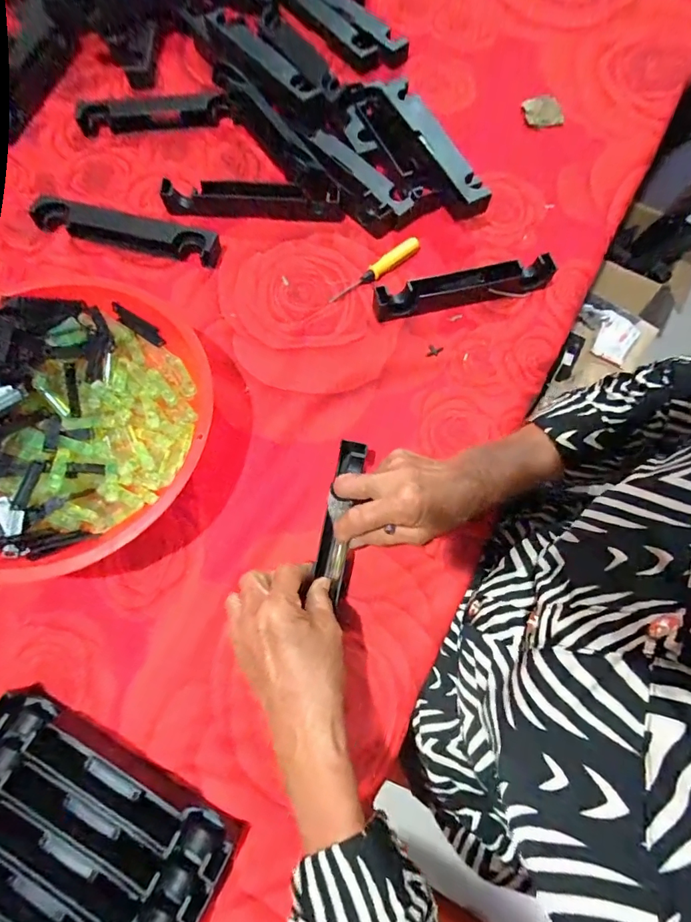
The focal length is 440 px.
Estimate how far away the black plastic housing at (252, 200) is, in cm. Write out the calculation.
Opposite edges: (160, 196), (338, 204)
Actual size across the line of sight ≈ 19.9 cm
Apparent size = √((338 - 160)² + (204 - 196)²) = 178 px
Depth = focal length × actual size / apparent size = 440 × 19.9 / 178 = 49.2 cm
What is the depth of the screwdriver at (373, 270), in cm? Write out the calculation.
Opposite edges: (330, 302), (419, 241)
Actual size across the line of sight ≈ 11.7 cm
Apparent size = √((419 - 330)² + (302 - 241)²) = 108 px
Depth = focal length × actual size / apparent size = 440 × 11.7 / 108 = 47.7 cm
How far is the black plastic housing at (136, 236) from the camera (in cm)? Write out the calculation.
Opposite edges: (30, 210), (221, 252)
Actual size across the line of sight ≈ 21.1 cm
Apparent size = √((221 - 30)² + (252 - 210)²) = 196 px
Depth = focal length × actual size / apparent size = 440 × 21.1 / 196 = 47.4 cm
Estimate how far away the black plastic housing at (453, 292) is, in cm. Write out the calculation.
Opposite edges: (372, 305), (555, 270)
Actual size across the line of sight ≈ 19.6 cm
Apparent size = √((555 - 372)² + (305 - 270)²) = 186 px
Depth = focal length × actual size / apparent size = 440 × 19.6 / 186 = 46.4 cm
